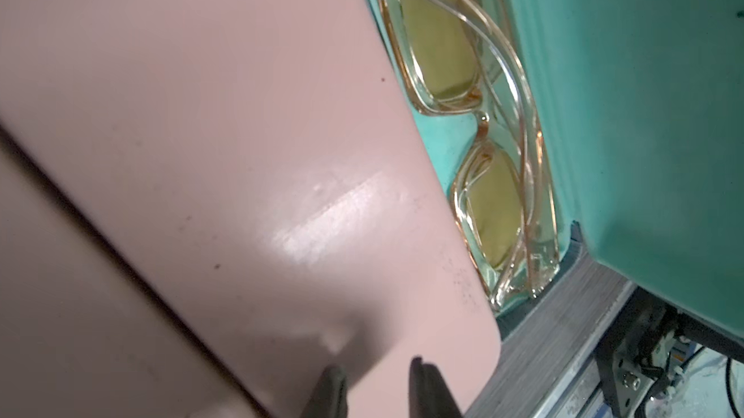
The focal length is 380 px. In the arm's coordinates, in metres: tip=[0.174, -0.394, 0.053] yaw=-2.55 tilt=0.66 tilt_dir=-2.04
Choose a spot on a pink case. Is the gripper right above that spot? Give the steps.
Pink case: pixel (139, 1)
Where the gripper would land: (364, 380)
Error right in the picture ≈ -0.043 m
Error up in the picture ≈ 0.082 m
Picture right, in the arm's axes = (cos(yaw), sin(yaw)) = (cos(-2.55), sin(-2.55)) = (-0.830, -0.558)
Picture up, in the arm's axes = (-sin(yaw), cos(yaw)) = (0.558, -0.830)
Move = error right × picture right + error up × picture up = -0.043 × (-0.830, -0.558) + 0.082 × (0.558, -0.830) = (0.081, -0.044) m
New position = tip + move = (0.174, -0.394) + (0.081, -0.044) = (0.255, -0.438) m
Distance to move = √(0.081² + (-0.044)²) = 0.092 m
Lined up (within 0.02 m)? 0.092 ≥ 0.02, so no
